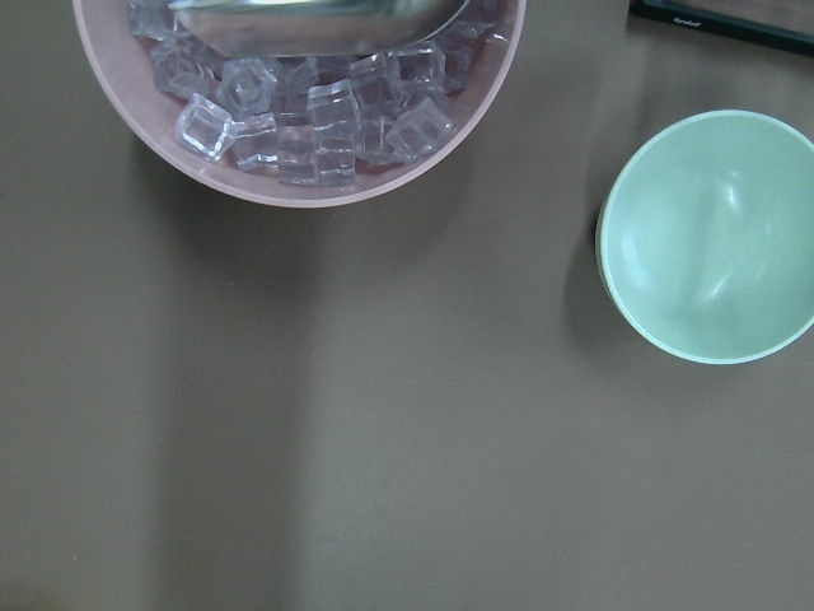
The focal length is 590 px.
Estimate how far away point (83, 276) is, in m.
0.359
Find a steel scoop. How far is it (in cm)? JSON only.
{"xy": [242, 28], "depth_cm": 26.9}
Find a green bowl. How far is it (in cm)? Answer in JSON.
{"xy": [705, 229], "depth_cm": 36.1}
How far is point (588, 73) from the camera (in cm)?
35.7
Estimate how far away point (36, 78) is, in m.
0.349
